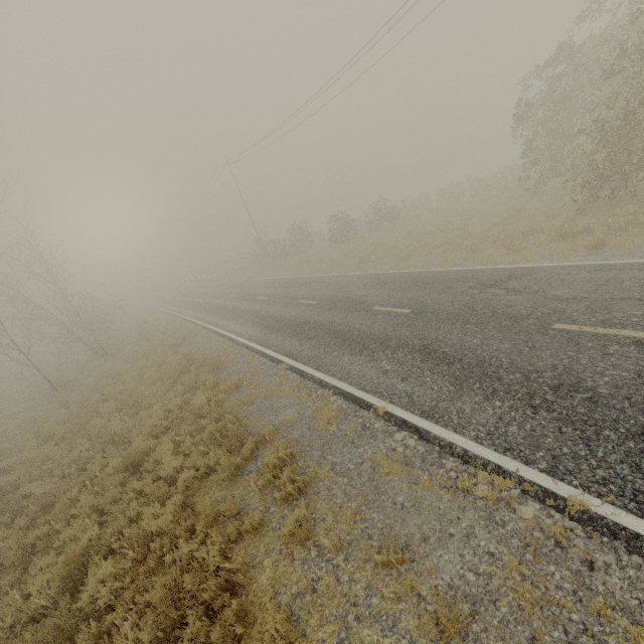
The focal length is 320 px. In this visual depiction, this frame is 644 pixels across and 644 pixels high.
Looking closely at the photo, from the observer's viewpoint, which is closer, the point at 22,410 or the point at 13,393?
the point at 22,410

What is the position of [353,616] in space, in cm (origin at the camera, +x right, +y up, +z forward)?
(38, -357, 391)

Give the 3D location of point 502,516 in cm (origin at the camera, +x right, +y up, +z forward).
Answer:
(239, -257, 425)

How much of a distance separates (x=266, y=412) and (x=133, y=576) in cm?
422

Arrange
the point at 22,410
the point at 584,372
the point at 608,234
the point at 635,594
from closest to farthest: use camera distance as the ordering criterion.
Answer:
the point at 635,594 → the point at 584,372 → the point at 608,234 → the point at 22,410

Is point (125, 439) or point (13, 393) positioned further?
point (13, 393)

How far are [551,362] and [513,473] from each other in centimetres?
254

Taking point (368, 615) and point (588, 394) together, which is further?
point (588, 394)

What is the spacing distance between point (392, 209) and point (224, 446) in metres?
24.4

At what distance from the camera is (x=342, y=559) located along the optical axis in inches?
179

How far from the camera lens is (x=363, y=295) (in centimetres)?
1362

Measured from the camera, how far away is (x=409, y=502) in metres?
4.93

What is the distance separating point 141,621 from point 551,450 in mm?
6501

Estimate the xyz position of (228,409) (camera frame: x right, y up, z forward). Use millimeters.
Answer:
(-2841, -2657, 9828)

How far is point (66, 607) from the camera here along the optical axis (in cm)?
535

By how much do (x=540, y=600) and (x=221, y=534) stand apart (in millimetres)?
4932

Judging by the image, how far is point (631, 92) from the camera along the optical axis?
9.42 m

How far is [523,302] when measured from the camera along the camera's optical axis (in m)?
8.26

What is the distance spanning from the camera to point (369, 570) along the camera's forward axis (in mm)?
4301

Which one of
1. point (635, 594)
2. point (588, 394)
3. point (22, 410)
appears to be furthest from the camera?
point (22, 410)

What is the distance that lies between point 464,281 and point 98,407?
15.8 m

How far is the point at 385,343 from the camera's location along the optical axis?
916 cm
